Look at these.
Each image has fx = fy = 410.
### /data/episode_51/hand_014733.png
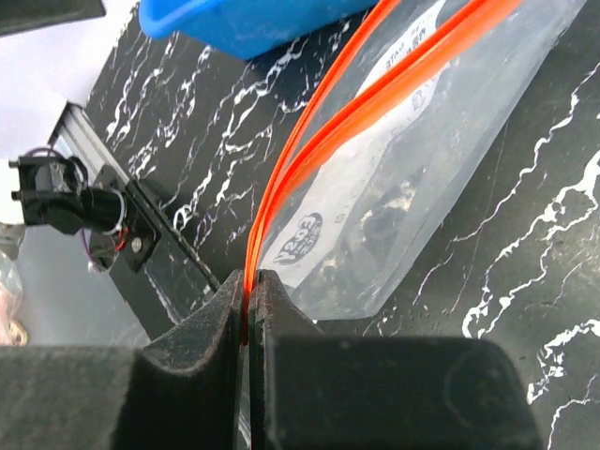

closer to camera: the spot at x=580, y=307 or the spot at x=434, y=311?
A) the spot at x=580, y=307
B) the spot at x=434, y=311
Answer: A)
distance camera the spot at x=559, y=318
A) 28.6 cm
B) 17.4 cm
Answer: A)
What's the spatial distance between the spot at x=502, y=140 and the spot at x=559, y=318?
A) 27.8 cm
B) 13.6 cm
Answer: B)
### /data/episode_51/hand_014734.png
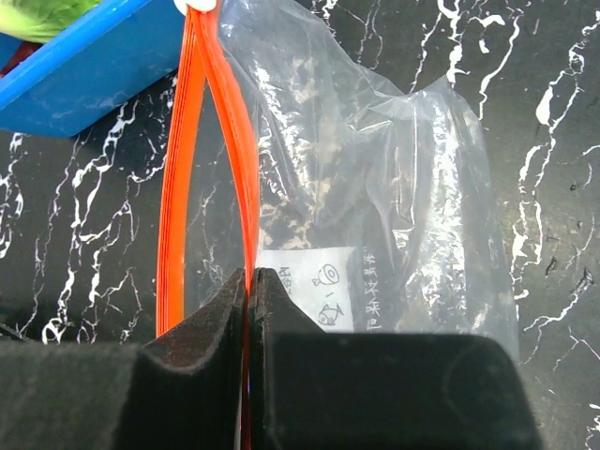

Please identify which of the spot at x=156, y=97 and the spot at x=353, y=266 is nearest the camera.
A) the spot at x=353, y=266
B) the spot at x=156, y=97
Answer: A)
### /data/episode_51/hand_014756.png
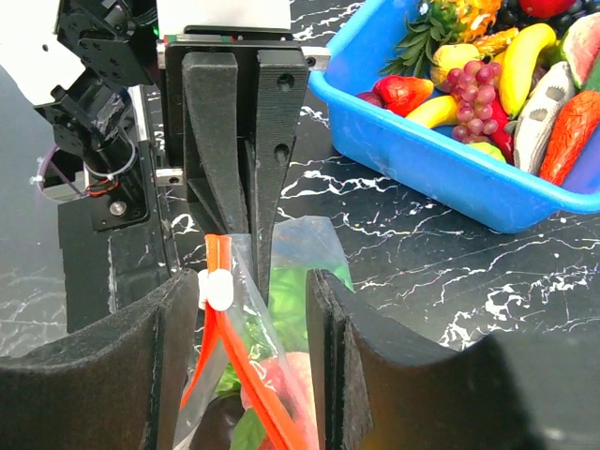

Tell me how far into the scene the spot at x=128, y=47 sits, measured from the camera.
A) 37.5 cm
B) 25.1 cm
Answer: B)
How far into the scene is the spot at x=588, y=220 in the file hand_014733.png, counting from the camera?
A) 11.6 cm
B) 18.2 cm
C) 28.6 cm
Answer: C)
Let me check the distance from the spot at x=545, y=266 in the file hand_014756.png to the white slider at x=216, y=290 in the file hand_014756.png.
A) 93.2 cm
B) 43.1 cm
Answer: B)
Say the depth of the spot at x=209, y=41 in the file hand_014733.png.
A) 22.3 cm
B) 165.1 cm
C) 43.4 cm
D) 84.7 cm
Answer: C)
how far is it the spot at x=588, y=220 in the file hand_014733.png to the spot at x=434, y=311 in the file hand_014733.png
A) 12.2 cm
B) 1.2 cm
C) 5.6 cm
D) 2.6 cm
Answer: A)
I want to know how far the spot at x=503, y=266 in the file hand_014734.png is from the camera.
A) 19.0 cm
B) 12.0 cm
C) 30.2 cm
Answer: C)
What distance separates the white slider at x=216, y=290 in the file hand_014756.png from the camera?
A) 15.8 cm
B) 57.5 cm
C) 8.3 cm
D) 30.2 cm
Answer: A)
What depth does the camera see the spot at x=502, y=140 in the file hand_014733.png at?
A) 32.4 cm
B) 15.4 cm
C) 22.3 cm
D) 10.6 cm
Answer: A)
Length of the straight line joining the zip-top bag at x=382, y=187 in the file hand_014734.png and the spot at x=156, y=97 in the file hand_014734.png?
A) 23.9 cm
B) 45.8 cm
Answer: A)
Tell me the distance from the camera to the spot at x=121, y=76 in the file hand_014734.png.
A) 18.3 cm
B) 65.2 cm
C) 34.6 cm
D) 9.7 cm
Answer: C)
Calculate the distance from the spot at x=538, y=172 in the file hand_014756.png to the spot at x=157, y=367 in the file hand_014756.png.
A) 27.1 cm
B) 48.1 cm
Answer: B)
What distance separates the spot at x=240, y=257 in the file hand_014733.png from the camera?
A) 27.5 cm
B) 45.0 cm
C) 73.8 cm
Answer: B)
